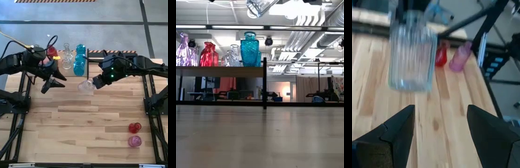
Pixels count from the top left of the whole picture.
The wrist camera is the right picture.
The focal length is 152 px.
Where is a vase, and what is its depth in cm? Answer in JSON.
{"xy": [411, 58], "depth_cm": 18.1}
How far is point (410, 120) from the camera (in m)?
0.09
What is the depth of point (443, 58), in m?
0.63
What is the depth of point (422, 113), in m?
0.50
